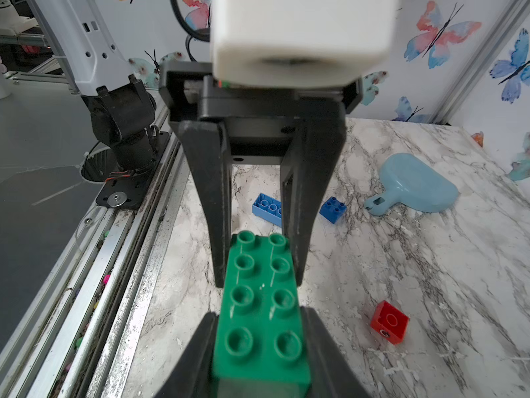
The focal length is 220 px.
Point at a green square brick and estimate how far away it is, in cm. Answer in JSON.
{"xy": [259, 361], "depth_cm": 7.2}
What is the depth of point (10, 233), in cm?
33.3
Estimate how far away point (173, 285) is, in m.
0.31
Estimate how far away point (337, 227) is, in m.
0.38
